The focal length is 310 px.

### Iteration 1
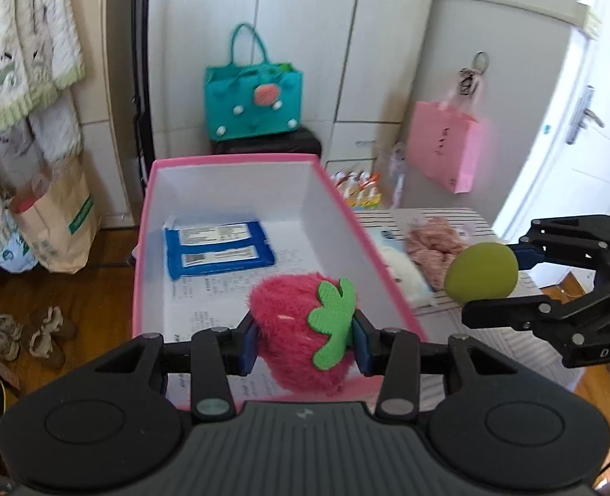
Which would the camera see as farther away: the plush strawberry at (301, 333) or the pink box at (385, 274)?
the pink box

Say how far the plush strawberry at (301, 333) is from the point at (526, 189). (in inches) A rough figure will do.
about 40 in

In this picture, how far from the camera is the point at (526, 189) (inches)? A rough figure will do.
about 32 in

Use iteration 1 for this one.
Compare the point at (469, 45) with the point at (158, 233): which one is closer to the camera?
the point at (158, 233)

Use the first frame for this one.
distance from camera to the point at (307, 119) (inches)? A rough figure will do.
about 45 in


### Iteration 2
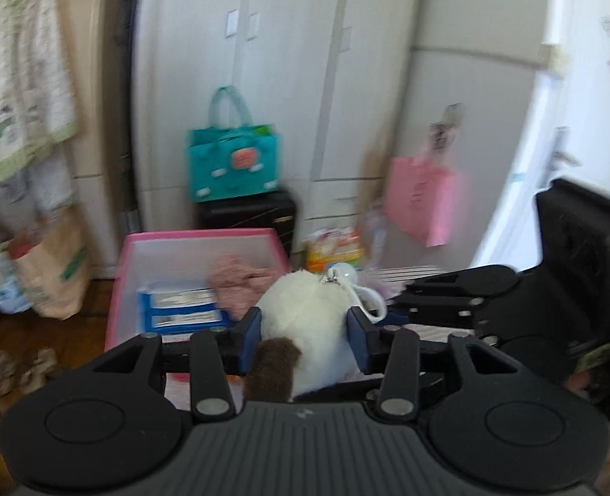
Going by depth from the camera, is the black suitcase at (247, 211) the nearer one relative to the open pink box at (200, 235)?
no

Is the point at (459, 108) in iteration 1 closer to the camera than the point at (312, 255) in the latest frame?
yes


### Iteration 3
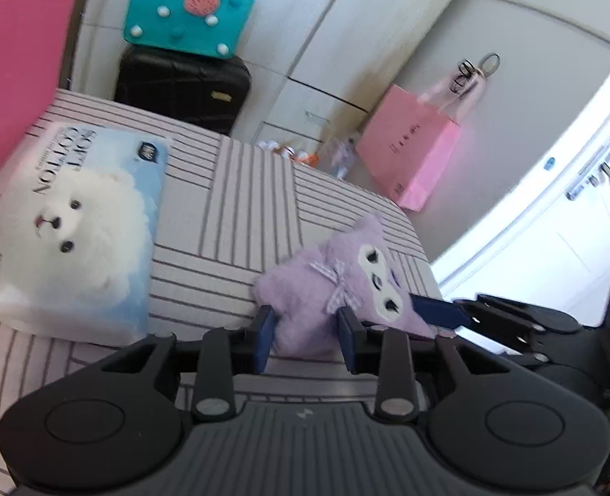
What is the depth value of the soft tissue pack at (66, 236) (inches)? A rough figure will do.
about 4 in

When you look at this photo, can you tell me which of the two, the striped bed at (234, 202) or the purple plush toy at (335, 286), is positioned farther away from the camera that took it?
the striped bed

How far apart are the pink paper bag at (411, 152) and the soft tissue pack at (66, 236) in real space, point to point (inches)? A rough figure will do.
about 31 in

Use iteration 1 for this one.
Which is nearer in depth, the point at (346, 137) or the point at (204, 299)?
the point at (204, 299)

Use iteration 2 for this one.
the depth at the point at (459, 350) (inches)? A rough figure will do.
about 3 in


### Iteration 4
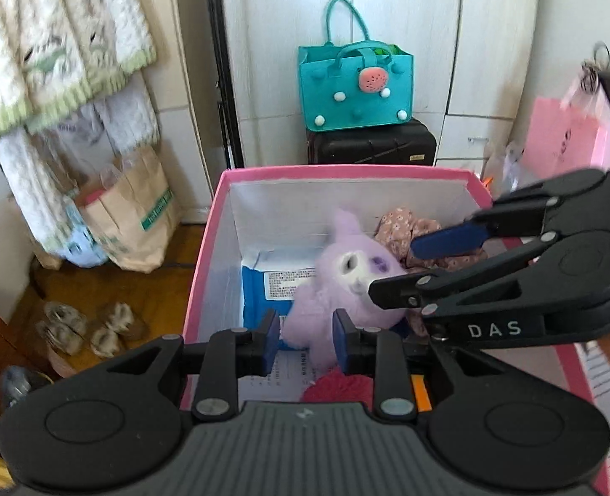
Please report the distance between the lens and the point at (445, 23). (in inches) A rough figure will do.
about 28 in


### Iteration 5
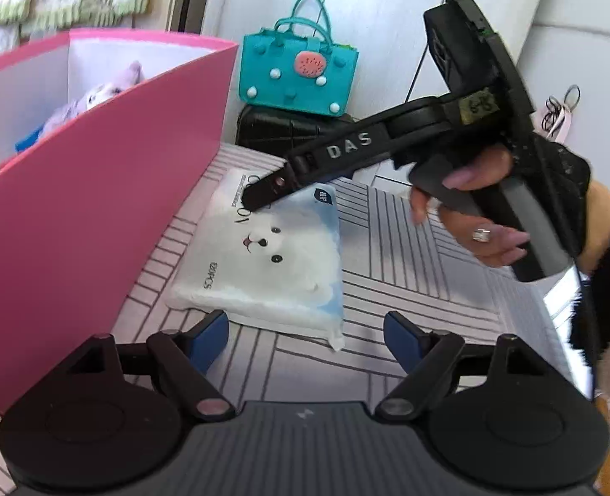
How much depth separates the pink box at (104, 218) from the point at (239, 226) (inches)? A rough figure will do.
about 3 in

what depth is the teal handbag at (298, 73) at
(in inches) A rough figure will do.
about 28 in

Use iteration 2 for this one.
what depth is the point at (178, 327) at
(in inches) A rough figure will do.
about 15 in

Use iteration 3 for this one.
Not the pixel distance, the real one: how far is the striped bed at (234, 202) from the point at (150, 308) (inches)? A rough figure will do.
about 4 in

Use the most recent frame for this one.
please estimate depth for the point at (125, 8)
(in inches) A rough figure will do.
about 25 in

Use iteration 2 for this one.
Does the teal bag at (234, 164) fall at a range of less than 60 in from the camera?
yes

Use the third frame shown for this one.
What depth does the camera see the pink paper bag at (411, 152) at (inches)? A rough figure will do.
about 30 in

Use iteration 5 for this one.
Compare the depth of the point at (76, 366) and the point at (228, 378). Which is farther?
the point at (228, 378)

